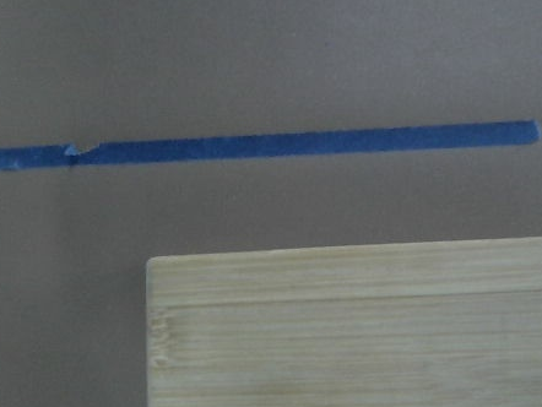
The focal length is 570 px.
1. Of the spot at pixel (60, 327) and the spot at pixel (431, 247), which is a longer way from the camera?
the spot at pixel (60, 327)
